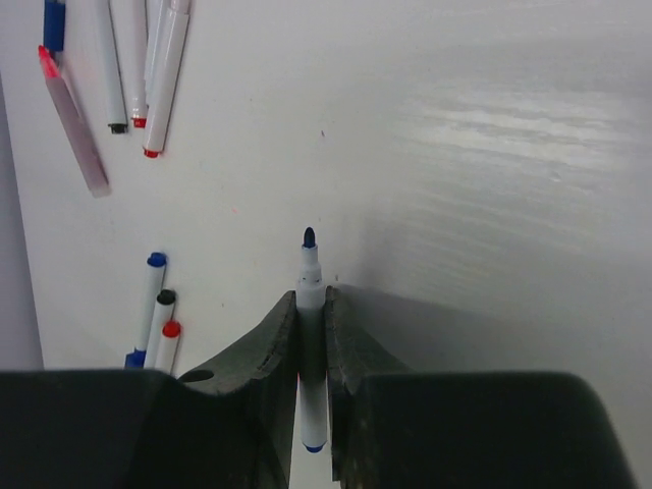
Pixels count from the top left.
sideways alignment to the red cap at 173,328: Left: 8.0 centimeters
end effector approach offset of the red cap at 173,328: 2.8 centimeters
